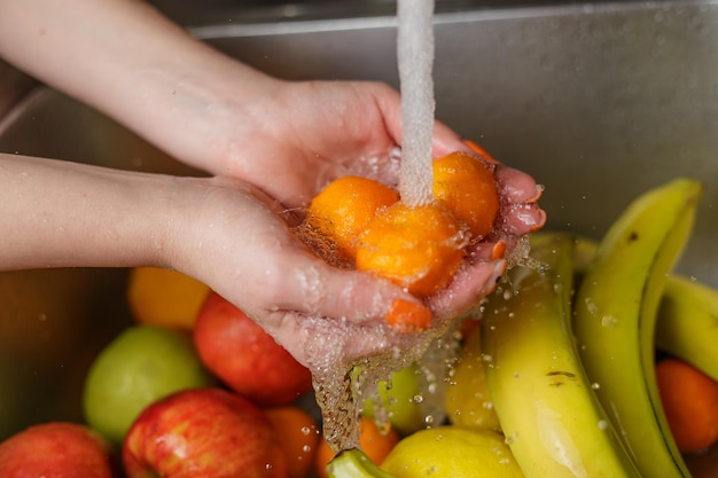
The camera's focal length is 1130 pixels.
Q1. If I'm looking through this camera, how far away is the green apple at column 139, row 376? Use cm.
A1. Approx. 58.6cm

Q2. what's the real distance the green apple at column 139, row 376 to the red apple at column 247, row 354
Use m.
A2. Approx. 0.058m

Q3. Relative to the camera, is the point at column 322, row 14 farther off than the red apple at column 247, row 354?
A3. Yes

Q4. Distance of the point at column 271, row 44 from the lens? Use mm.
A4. Approx. 674mm

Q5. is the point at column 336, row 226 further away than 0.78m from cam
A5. No

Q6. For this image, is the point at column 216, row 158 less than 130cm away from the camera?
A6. Yes

